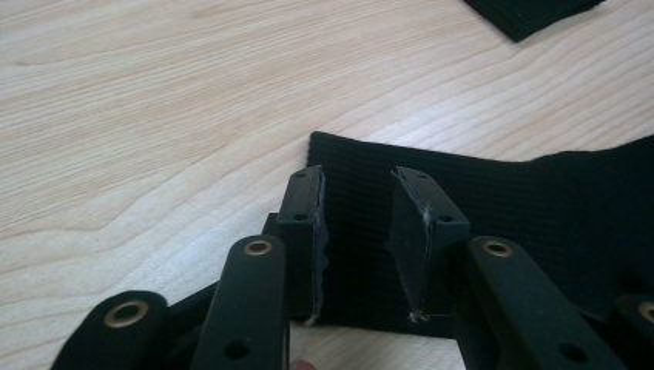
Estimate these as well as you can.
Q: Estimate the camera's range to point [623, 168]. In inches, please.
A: Depth: 5.6in.
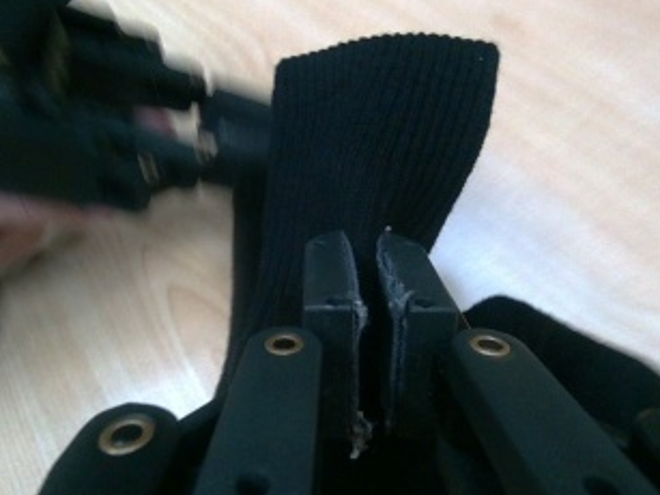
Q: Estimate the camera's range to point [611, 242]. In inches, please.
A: Depth: 7.3in.
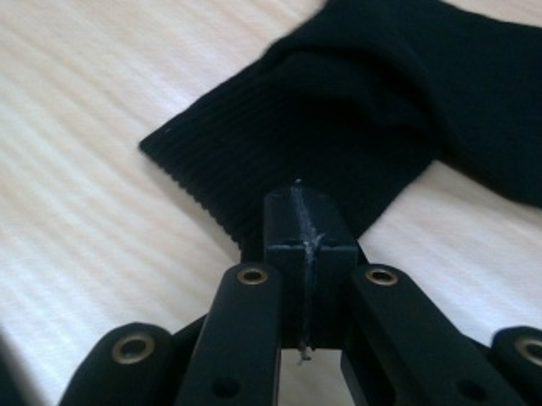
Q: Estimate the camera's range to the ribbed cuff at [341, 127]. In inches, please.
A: Depth: 4.5in.
